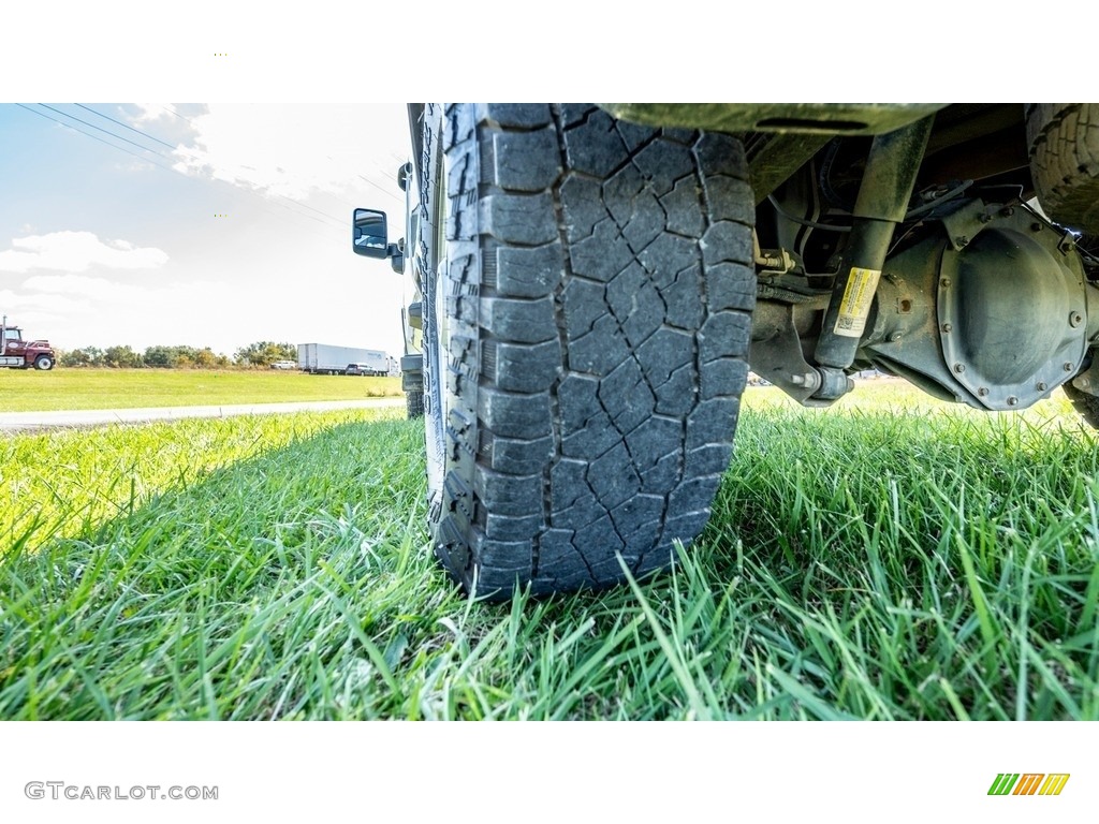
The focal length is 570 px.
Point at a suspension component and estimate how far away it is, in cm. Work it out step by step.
Location: (867, 246)
Edge pixels: (821, 398), (907, 126)
Span in pixels = √((907 - 821)² + (398 - 126)²) = 285 px
Physical span ≈ 36.1 cm
Depth = focal length × physical span / span in pixels = 570 × 36.1 / 285 = 72.2 cm
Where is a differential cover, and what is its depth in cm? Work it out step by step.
Location: (1011, 313)
Edge pixels: (1009, 221), (1013, 408)
Span in pixels = √((1013 - 1009)² + (408 - 221)²) = 187 px
Physical span ≈ 30.5 cm
Depth = focal length × physical span / span in pixels = 570 × 30.5 / 187 = 93.0 cm
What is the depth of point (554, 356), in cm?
53.0
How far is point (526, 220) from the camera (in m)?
0.503
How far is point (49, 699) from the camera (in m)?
0.476
